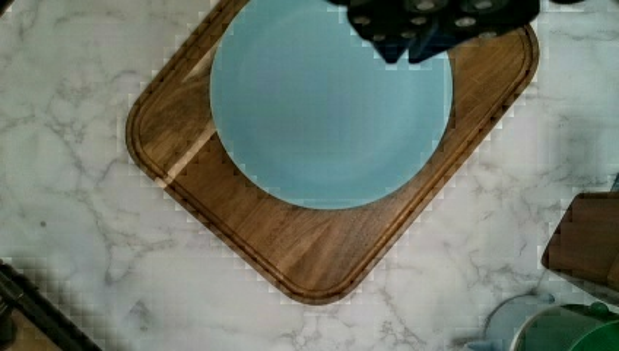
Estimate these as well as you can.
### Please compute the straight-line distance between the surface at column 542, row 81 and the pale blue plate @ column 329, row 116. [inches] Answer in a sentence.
That's roughly 9.3 in.

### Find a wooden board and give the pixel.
column 292, row 247

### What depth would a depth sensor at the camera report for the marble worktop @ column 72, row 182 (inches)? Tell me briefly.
Close to 19.9 in.

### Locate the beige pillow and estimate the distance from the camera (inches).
I can't find the beige pillow in this picture.

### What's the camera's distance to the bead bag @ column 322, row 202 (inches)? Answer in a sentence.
I can't see the bead bag here.

